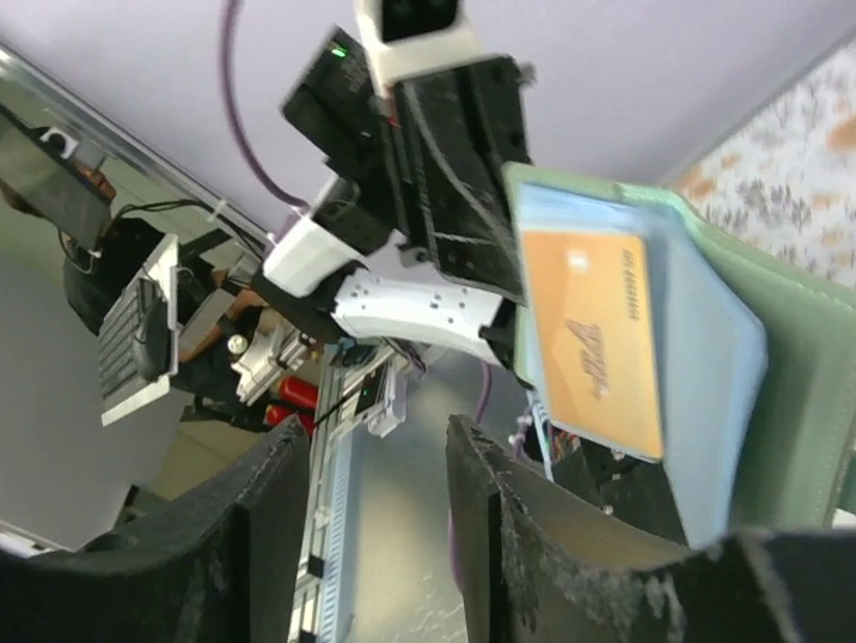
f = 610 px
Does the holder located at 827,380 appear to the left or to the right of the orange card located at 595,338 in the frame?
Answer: Right.
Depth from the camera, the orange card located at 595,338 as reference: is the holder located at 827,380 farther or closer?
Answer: Closer.
